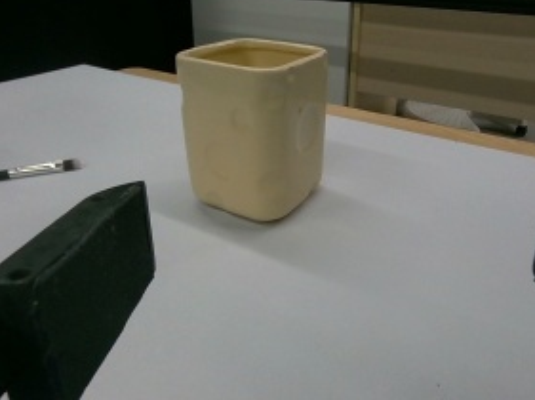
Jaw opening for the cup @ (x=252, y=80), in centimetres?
9.5
